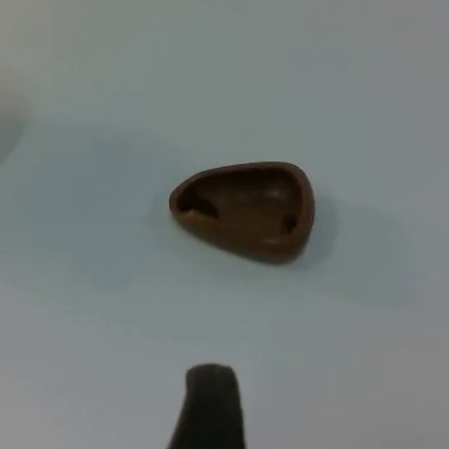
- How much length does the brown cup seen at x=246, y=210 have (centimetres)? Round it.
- 9 cm
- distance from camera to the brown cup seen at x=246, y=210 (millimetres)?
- 501 mm
